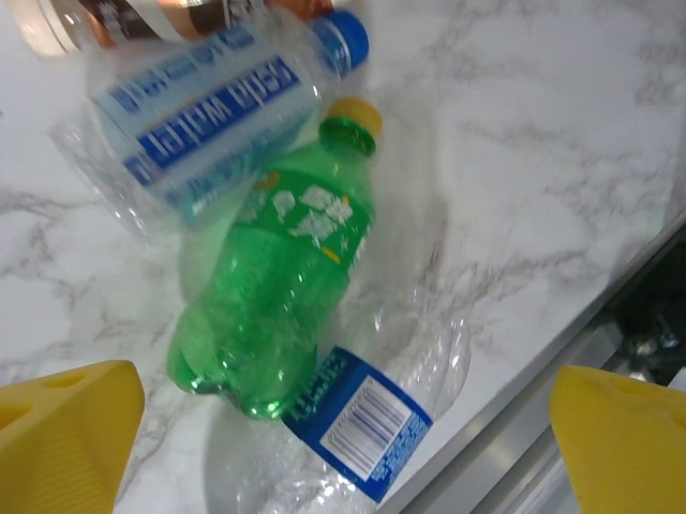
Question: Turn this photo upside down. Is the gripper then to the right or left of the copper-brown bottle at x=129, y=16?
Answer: left

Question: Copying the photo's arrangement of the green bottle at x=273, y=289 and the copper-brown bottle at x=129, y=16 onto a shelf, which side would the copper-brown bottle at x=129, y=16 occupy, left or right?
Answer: left

